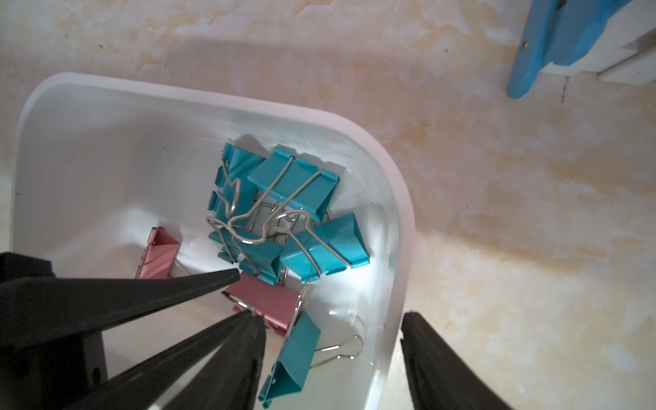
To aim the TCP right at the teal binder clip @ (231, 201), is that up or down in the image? Camera frame says up.
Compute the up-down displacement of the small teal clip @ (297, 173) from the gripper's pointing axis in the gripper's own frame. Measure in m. Roughly 0.032 m up.
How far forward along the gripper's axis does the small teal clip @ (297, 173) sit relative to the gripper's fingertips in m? Estimated 0.094 m.
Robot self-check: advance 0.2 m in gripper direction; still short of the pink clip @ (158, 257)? No.
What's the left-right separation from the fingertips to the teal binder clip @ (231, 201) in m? For the teal binder clip @ (231, 201): 0.074 m left.
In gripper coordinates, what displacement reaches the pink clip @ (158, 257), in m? In the gripper's frame, the offset from the fingertips to the pink clip @ (158, 257) is 0.146 m left, 0.039 m down and 0.093 m forward.
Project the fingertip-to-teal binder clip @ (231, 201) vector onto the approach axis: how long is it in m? About 0.094 m, forward only.
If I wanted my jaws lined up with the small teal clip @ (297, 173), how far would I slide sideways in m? 0.023 m left or so.
